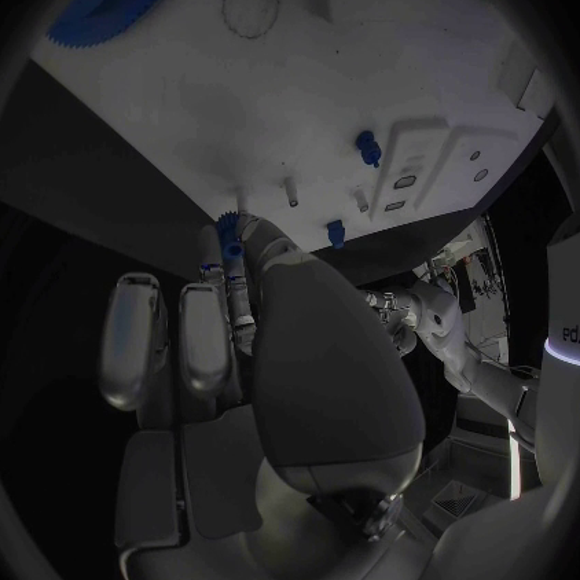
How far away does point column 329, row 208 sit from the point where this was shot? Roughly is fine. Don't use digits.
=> One hundred eighty-five millimetres
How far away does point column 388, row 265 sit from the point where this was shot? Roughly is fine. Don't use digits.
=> Four hundred sixty-seven millimetres
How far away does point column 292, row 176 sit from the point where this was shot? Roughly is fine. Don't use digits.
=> One hundred thirty-six millimetres
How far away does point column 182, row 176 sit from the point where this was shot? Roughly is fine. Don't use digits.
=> One hundred five millimetres
